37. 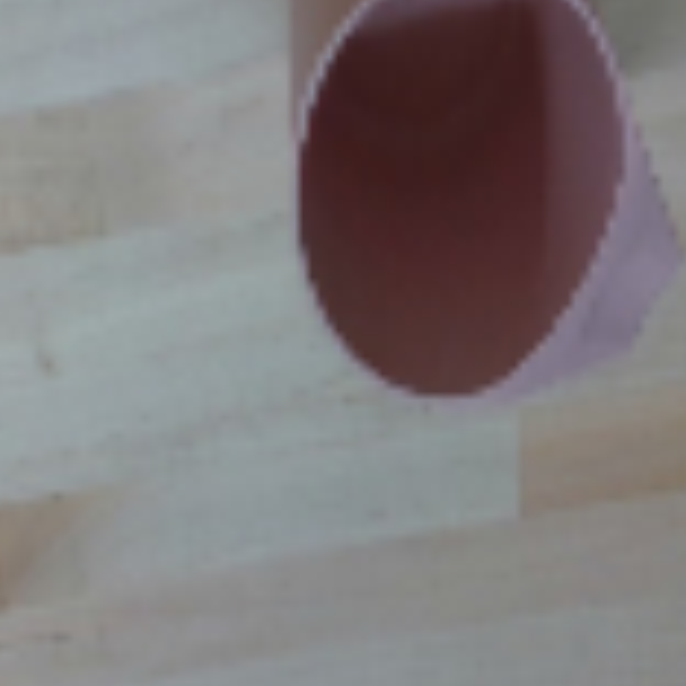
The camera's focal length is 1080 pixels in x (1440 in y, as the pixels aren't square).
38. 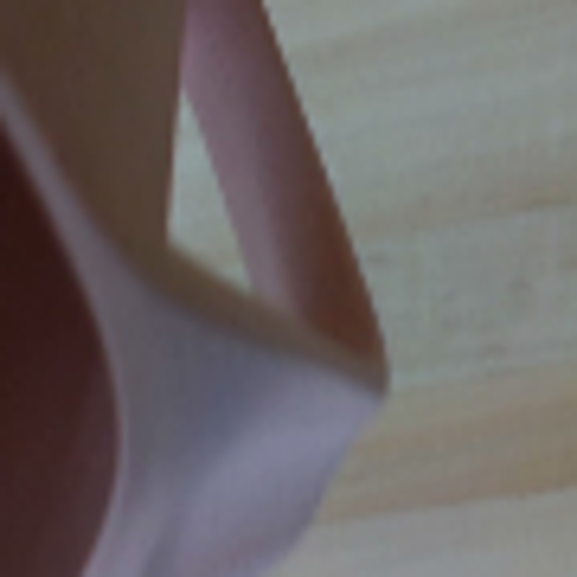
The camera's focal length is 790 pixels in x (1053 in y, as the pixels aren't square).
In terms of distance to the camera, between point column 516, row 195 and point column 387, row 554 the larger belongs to point column 387, row 554.
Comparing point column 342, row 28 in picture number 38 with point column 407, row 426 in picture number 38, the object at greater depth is point column 407, row 426 in picture number 38.
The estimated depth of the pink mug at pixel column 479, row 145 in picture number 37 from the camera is 33.0cm.
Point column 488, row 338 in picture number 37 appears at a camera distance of 27.5cm.
